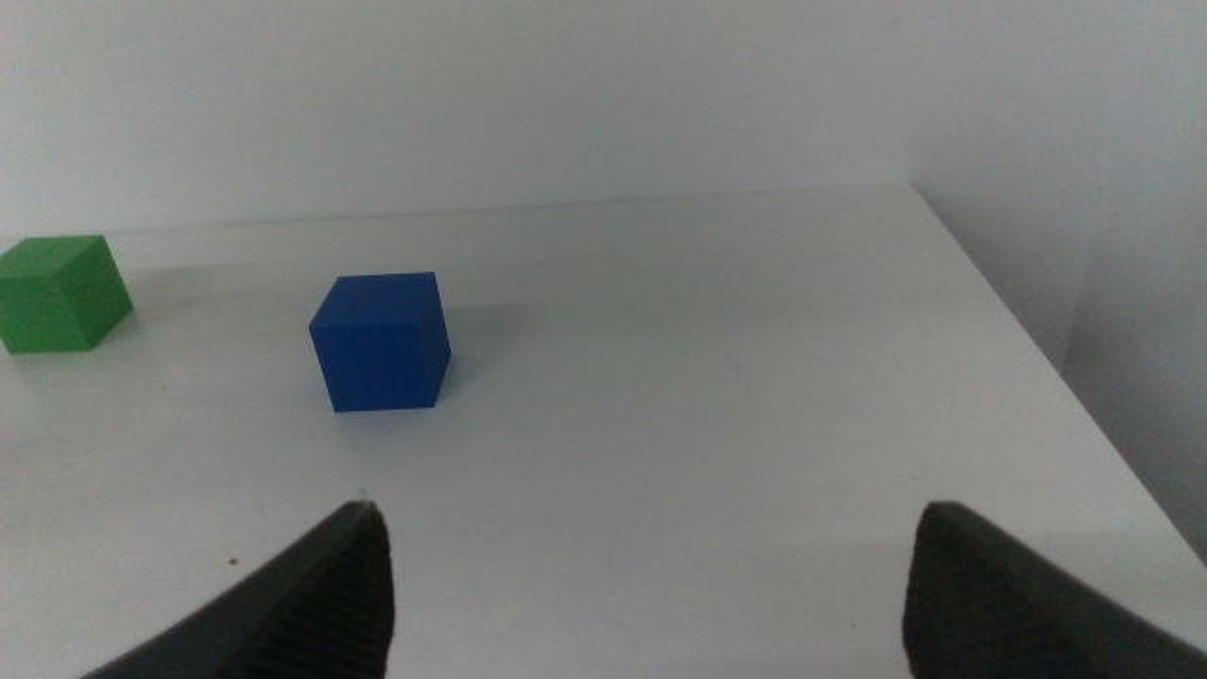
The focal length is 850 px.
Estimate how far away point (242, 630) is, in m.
0.082
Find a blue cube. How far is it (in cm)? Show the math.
Position in the image: (381, 340)
Edges: (376, 276), (384, 410)
Size in pixels = √((384 - 376)² + (410 - 276)²) = 134 px
Real size ≈ 6.9 cm
Depth = focal length × real size / size in pixels = 850 × 6.9 / 134 = 43.8 cm
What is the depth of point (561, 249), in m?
0.573
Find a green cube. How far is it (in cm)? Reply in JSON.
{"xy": [61, 291], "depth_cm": 47.9}
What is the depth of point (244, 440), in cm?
41.4
